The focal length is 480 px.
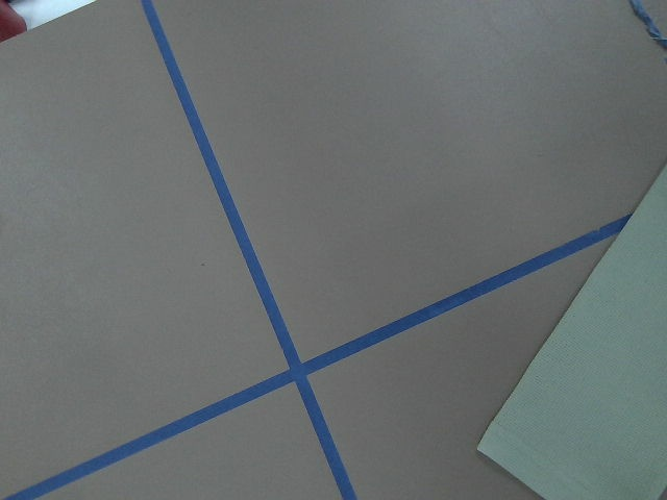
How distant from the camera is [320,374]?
1.260 ft

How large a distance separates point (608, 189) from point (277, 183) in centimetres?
27.5

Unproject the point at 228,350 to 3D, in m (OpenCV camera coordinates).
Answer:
(-0.085, 0.079, 0.392)

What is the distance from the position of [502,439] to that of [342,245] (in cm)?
19.4

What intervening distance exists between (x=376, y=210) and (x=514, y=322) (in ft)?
0.465

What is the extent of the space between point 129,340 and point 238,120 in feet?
0.687

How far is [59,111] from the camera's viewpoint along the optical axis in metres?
0.443

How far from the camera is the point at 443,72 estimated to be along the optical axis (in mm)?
428

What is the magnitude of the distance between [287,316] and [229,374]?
6.5cm

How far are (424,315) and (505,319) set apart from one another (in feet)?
0.209

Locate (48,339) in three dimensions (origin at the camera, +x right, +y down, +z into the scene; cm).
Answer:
(-23.8, 7.2, 40.2)

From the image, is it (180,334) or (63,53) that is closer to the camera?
(180,334)

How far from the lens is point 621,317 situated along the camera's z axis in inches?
14.89

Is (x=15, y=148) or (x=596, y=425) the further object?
(x=15, y=148)

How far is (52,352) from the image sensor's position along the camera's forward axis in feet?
1.312

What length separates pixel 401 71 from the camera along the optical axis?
43.0 centimetres

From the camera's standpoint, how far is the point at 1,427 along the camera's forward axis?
390 mm

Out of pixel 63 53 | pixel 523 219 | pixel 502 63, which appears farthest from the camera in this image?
pixel 63 53

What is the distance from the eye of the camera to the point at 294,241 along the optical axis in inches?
15.99

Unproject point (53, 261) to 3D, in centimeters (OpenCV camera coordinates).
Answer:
(-24.0, 0.8, 41.5)

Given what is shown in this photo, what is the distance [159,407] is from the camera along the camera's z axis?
38.6 cm

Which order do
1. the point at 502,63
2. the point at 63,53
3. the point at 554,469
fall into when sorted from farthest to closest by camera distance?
the point at 63,53 → the point at 502,63 → the point at 554,469

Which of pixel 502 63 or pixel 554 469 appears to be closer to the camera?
pixel 554 469
